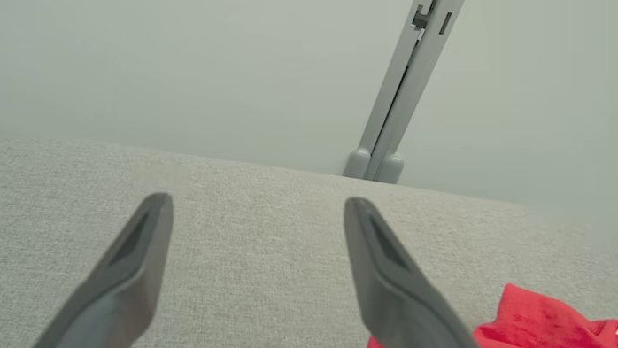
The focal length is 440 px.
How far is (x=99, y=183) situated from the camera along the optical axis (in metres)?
0.334

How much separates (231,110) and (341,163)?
0.783ft

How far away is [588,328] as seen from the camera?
267 mm

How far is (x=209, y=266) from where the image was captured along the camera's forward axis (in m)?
0.286

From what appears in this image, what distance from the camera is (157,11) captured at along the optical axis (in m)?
0.647

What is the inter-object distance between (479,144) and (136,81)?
0.637 meters

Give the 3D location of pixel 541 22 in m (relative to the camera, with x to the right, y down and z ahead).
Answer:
(0.370, -0.244, 0.759)

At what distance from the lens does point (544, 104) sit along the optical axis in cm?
84.6

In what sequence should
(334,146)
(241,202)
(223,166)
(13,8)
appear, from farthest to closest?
(334,146)
(13,8)
(223,166)
(241,202)

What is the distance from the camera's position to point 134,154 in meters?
0.396

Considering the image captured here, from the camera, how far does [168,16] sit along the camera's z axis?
65.3 centimetres

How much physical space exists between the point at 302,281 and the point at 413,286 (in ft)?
0.735

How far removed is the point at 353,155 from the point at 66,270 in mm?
644

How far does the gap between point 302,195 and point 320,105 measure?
1.311ft

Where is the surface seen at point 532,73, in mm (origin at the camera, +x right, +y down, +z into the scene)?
(380, -172, 808)

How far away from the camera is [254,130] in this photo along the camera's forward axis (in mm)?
786

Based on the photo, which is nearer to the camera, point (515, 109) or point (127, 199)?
point (127, 199)

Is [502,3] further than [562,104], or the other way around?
[562,104]

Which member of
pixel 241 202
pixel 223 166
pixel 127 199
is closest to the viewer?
pixel 127 199

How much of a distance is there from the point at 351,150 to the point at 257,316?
1.984 feet

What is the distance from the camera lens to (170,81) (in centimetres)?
71.0

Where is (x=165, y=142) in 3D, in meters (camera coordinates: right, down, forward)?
(-0.262, -0.059, 0.767)

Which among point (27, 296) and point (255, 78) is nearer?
point (27, 296)
